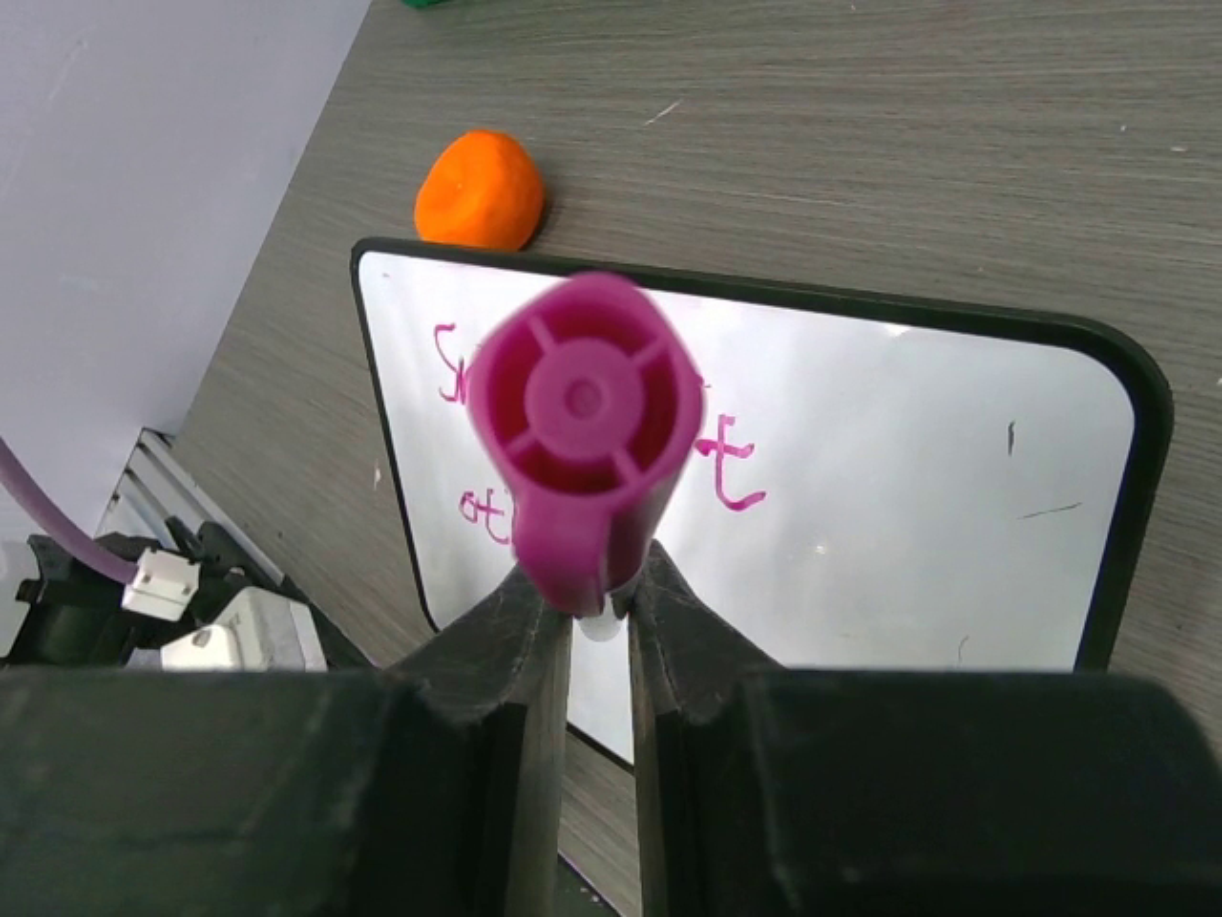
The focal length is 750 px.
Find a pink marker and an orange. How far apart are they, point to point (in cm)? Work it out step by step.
Pink marker: at (583, 386), depth ~ 6.6 cm
Orange: at (482, 191), depth ~ 42.8 cm
Difference in the image plane ~ 16.3 cm
Depth difference = 42.8 - 6.6 = 36.2 cm
Total distance = sqrt(difference in the image plane**2 + depth difference**2) = sqrt(16.3**2 + 36.2**2) = 39.7 cm
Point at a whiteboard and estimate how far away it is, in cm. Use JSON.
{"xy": [898, 491], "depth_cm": 18.5}
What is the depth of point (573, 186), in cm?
46.1
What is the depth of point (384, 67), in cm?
64.4
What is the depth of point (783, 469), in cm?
20.2
